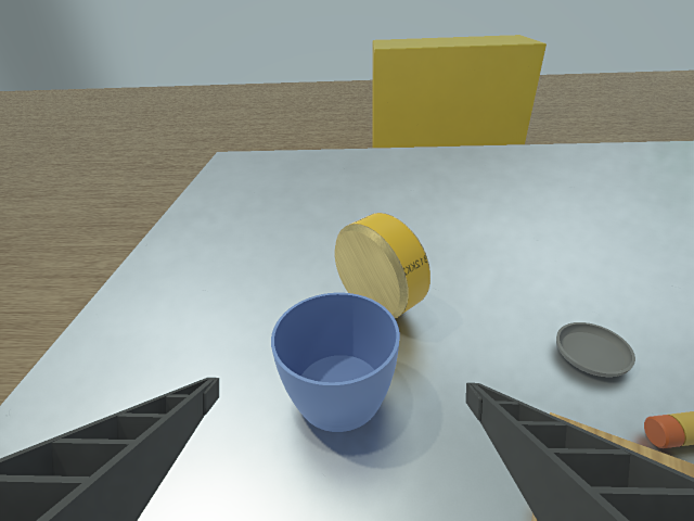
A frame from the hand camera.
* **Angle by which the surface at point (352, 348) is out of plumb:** 15 deg
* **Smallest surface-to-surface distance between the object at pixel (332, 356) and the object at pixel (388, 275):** 3.1 centimetres
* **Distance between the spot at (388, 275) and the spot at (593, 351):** 16.6 centimetres
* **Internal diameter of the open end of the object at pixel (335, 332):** 7.5 centimetres
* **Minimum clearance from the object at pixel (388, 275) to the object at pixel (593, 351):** 10.3 centimetres
